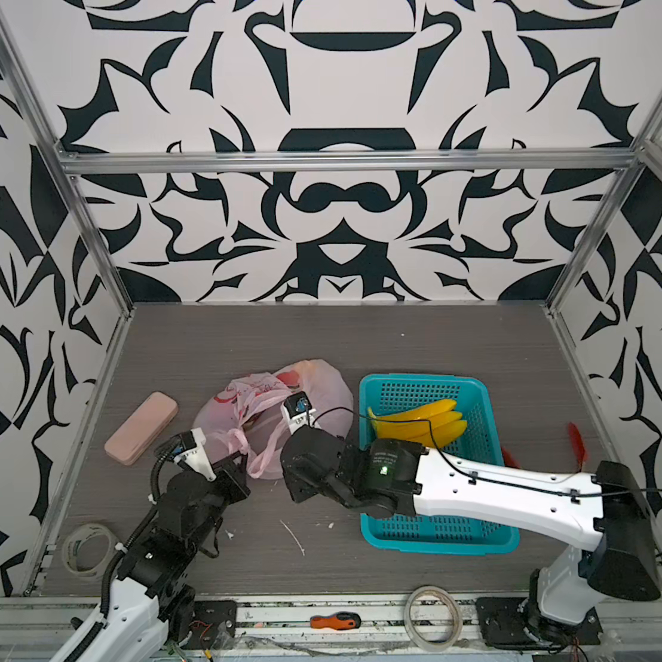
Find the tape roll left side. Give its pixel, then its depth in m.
(79, 533), 0.814 m
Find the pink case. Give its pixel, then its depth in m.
(129, 441), 0.944 m
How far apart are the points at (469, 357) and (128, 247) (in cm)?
90.1
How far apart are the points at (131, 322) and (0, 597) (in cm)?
67.7
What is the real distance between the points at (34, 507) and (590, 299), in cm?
133.8
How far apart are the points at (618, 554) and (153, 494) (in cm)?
53.1
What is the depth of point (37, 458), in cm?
91.5
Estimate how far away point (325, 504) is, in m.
0.892
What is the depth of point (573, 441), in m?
0.973
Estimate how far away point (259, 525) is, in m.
0.869
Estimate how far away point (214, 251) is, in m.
1.161
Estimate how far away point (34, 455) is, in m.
0.903
